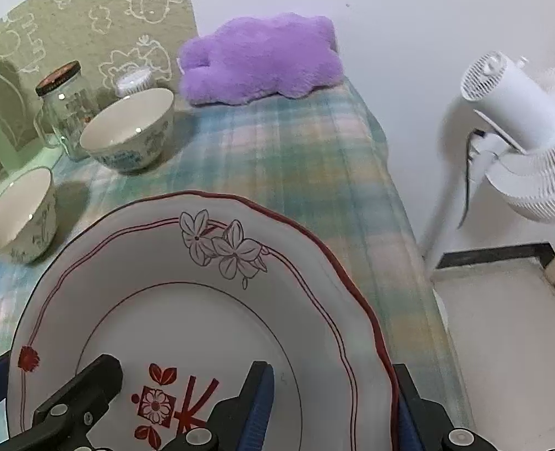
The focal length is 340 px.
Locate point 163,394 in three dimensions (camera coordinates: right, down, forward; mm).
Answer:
(-50, 67, 123)

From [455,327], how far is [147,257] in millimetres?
1023

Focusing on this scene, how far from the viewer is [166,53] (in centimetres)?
48.1

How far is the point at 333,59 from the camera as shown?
17.08 inches

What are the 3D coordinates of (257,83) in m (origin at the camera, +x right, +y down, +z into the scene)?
(-0.032, -0.195, 0.437)

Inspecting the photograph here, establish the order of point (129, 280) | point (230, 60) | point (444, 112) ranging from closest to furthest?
point (129, 280)
point (230, 60)
point (444, 112)

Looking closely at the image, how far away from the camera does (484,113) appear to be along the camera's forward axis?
0.399 meters

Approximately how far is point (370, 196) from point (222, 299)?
0.223 metres

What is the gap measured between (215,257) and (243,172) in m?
0.242

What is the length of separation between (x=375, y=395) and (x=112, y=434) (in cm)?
11.5

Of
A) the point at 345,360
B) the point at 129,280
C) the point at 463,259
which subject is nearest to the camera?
the point at 345,360

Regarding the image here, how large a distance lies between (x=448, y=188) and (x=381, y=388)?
771mm

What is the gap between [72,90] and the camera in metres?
0.381

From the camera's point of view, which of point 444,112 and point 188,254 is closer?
point 188,254

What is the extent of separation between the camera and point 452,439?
0.201ft

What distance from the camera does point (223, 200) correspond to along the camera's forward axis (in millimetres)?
129

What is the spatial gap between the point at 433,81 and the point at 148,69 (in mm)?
476

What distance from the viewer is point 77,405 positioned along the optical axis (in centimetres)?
9.4

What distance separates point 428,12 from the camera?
1.425 feet

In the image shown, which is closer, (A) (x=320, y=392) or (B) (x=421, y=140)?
(A) (x=320, y=392)

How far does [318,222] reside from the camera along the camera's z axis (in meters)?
0.305

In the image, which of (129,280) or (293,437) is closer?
(293,437)

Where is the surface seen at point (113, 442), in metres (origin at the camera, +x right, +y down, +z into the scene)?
(-0.077, 0.089, 0.114)
